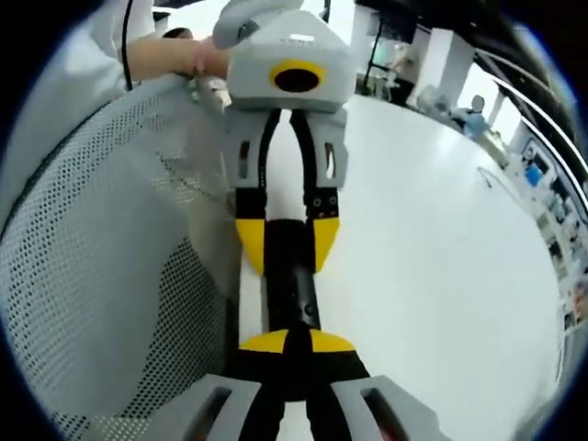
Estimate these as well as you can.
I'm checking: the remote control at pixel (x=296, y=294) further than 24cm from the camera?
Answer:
nope
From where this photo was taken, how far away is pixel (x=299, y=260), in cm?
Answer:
15.5cm
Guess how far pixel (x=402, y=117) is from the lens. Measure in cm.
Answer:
49.2cm
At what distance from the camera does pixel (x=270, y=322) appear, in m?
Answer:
0.133m
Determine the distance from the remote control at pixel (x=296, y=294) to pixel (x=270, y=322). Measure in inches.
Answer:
1.1in
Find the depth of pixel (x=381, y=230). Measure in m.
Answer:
0.200m
